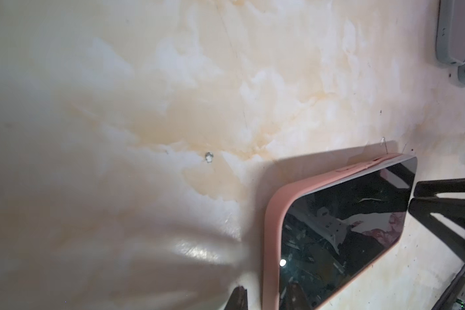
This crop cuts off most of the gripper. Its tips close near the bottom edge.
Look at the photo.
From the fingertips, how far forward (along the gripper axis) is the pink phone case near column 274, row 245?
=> 15 millimetres
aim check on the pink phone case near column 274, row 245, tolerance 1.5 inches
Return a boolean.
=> true
